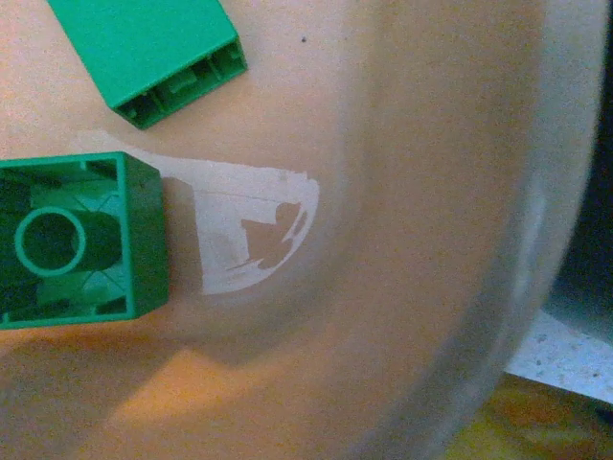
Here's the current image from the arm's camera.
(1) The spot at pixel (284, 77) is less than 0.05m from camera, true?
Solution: no
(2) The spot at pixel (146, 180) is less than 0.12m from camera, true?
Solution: yes
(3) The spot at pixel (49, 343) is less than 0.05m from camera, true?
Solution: no
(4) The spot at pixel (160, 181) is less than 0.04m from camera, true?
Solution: no
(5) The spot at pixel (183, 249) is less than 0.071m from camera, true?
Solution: no
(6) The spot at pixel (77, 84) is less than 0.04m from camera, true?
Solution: no
